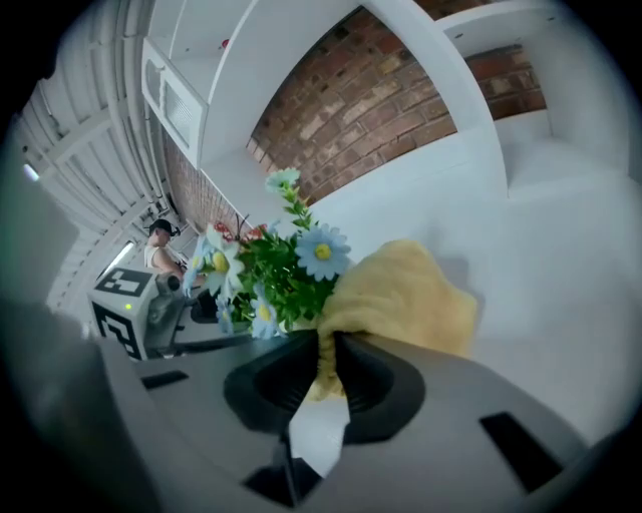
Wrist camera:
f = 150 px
Query: Need the closer of the spot at <242, 153> and the spot at <443, 157> to the camera. Answer in a sentence.
Result: That's the spot at <443, 157>.
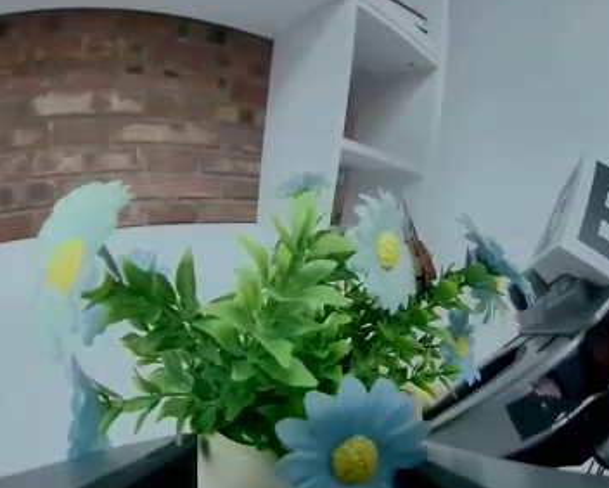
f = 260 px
Query: Need the closer of the spot at <270, 213> and the spot at <355, 154> to the camera. Answer in a sentence.
Result: That's the spot at <355, 154>.
